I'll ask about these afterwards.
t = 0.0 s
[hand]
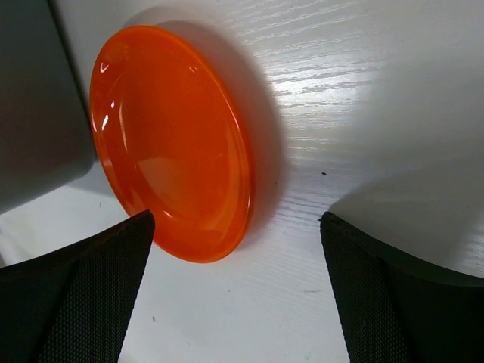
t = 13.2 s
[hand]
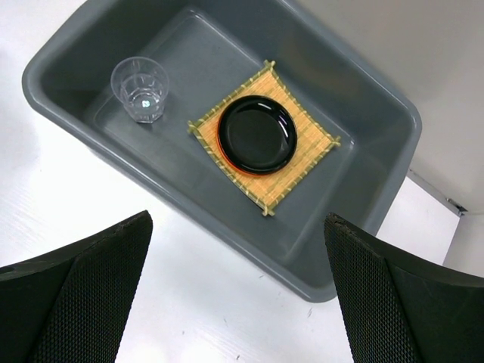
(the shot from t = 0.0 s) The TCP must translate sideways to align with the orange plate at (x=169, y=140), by 46 mm to the left.
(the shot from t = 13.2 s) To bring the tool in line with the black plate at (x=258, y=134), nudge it right.
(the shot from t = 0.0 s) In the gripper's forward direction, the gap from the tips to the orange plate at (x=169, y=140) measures 61 mm.
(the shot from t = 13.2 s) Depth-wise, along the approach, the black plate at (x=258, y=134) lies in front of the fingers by 342 mm.
